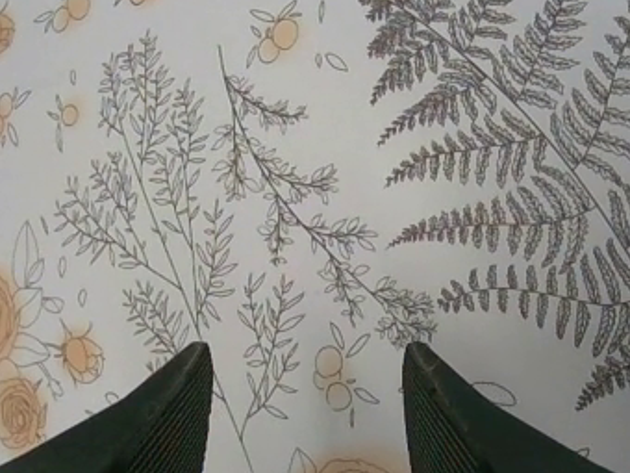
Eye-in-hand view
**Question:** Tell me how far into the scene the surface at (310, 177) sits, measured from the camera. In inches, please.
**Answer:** 9 inches.

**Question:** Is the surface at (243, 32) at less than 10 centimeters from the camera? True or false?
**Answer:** False.

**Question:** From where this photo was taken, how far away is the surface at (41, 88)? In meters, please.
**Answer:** 0.28 meters.

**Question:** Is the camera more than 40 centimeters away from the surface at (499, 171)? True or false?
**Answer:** False.

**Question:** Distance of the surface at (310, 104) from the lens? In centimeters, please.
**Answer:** 23 centimeters.

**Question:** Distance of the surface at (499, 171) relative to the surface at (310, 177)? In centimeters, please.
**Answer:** 6 centimeters.

